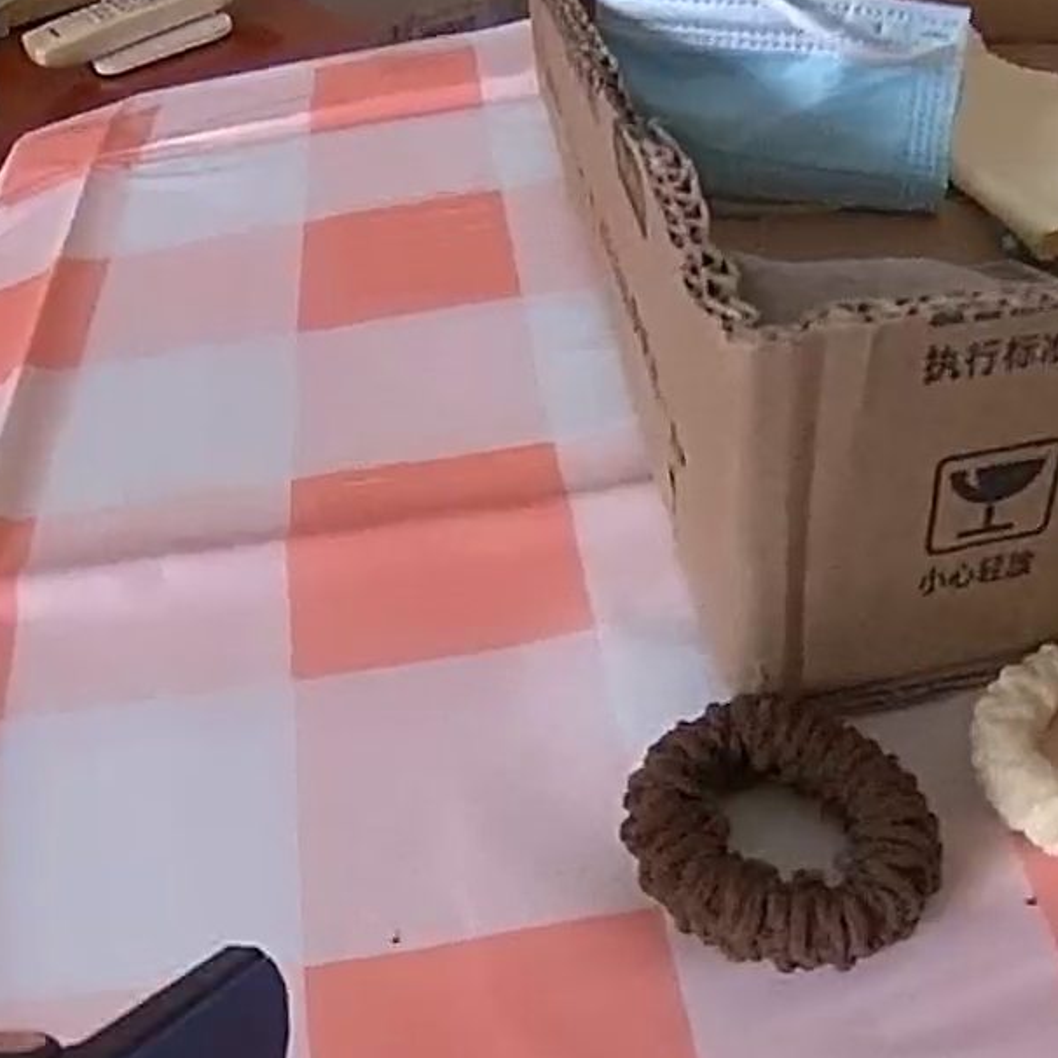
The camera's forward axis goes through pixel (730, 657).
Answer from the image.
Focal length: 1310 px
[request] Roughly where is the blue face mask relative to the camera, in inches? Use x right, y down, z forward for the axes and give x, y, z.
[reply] [0.9, -4.9, 10.4]
